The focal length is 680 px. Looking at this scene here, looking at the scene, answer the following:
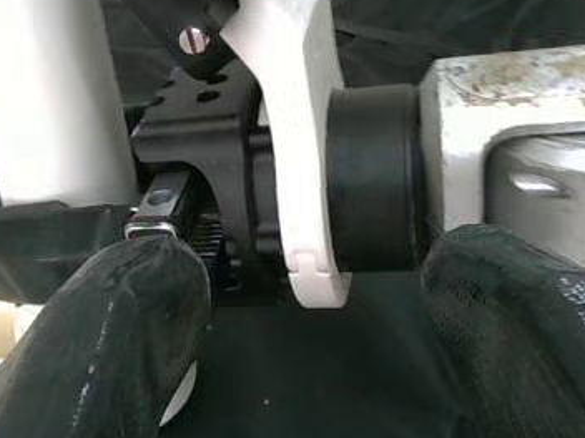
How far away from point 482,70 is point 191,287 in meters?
0.088

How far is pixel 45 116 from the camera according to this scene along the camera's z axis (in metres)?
0.153

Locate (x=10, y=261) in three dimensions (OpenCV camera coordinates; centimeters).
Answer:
(-6.7, 1.0, 15.7)

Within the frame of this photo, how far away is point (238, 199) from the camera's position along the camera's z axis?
0.150 meters

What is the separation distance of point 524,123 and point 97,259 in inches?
3.54

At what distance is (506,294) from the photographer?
7.8 cm

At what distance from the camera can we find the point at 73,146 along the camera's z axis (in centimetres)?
15.8

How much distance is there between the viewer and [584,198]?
136 mm

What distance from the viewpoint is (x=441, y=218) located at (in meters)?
0.145

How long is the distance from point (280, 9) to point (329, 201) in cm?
4.3

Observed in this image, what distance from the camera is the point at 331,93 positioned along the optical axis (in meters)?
0.155

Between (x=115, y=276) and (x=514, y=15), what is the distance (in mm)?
483

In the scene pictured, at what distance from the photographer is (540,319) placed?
72mm

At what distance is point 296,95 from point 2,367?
8.7 cm

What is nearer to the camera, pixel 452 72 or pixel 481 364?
pixel 481 364

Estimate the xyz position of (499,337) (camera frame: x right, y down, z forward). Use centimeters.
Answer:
(2.4, 1.4, 8.0)

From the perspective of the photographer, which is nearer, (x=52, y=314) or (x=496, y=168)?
(x=52, y=314)

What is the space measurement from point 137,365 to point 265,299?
0.092 metres

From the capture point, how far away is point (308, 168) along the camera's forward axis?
0.144 metres

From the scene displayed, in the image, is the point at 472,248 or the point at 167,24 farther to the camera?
the point at 167,24

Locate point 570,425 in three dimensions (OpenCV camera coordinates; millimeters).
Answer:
(26, 20, 65)
